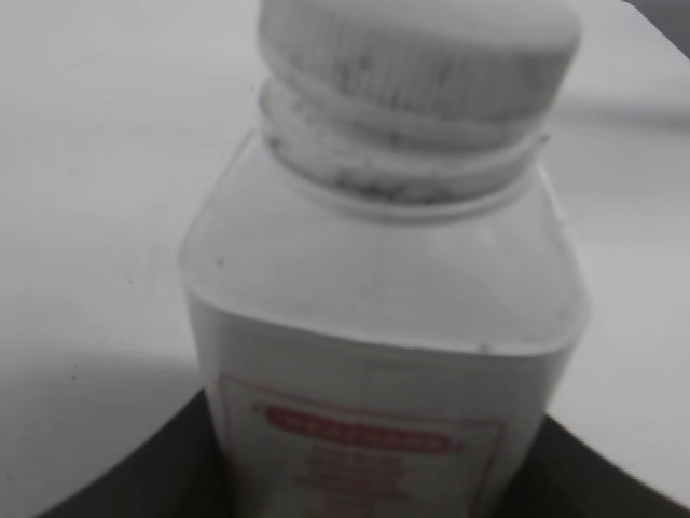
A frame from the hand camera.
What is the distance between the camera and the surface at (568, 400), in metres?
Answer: 0.156
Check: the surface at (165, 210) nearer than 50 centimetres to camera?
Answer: yes
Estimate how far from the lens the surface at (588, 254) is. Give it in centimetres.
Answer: 21.0
